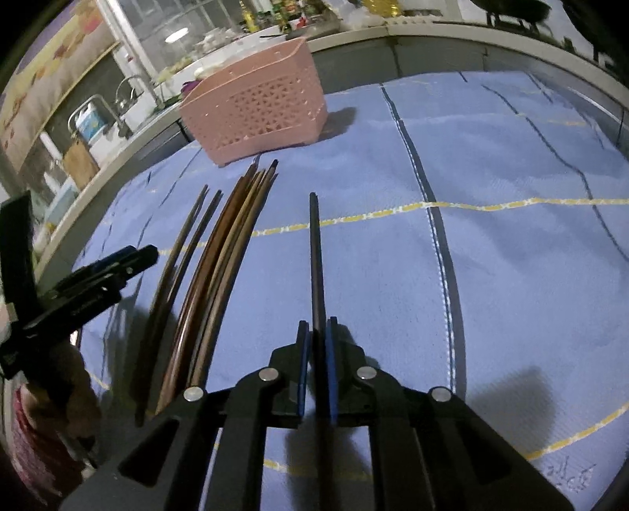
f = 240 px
Input: From the camera's point of view, is the black chopstick near x=316, y=255 or the pink slotted basket near x=255, y=114 farther away?
Output: the pink slotted basket
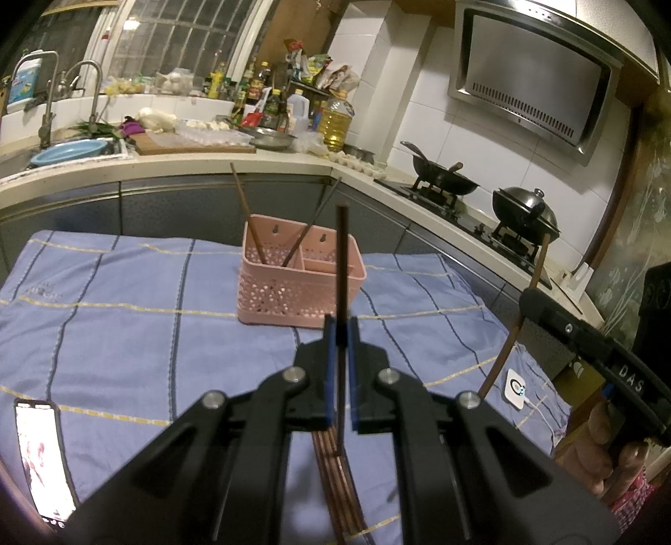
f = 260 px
Input: From the camera's point of view, is the blue checked cloth near x=126, y=302 or the point at x=485, y=292 farther away?
Output: the point at x=485, y=292
